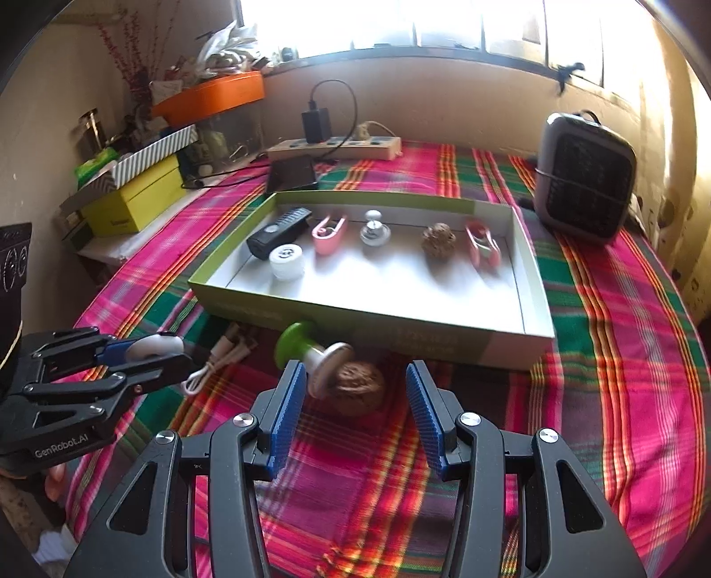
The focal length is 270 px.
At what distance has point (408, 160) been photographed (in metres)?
0.409

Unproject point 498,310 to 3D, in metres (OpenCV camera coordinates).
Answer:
(0.104, 0.009, 0.176)

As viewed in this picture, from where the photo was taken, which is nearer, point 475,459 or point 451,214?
point 475,459

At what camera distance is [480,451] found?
0.200 ft

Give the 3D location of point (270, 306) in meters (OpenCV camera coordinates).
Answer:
(-0.051, 0.005, 0.163)

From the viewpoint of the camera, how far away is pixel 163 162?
1.213ft

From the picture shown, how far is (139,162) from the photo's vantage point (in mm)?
298

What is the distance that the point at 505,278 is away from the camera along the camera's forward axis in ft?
0.641

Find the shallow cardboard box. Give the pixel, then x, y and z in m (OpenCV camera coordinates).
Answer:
[356,323], at (0.001, 0.013, 0.150)

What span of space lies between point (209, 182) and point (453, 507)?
23.65 inches

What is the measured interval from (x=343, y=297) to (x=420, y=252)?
3.12 inches

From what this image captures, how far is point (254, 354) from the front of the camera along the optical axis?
0.173 metres

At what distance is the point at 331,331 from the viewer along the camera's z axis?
16.2cm

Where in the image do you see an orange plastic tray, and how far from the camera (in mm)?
(213, 96), 381 mm

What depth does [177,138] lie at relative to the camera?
0.366m

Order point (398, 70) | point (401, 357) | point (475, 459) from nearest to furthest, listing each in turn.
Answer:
point (475, 459), point (401, 357), point (398, 70)

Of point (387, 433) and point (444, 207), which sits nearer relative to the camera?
point (387, 433)

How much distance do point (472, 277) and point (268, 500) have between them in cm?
20.5

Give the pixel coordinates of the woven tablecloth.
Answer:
(622, 356)

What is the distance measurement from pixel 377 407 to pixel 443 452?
0.246 ft
